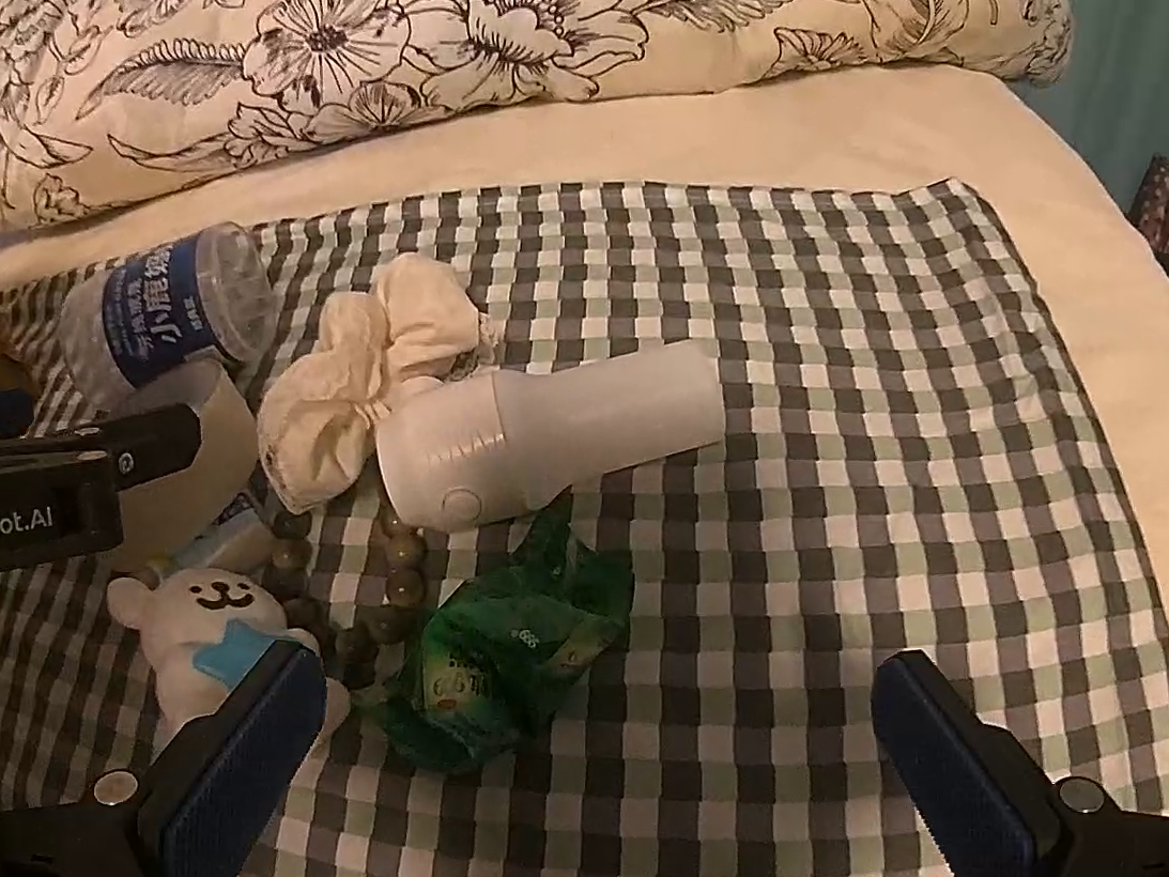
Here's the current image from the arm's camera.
[request] Suppose the white scrunchie seen at <320, 414> gets flicked horizontally so it leaves the picture as soon as possible. Does it go left or right?
A. right
B. left
[reply] B
[request] Which side should I shove the white scrunchie seen at <320, 414> from, left or right, so it slides out of the frame across the closer side edge?
A. right
B. left
[reply] A
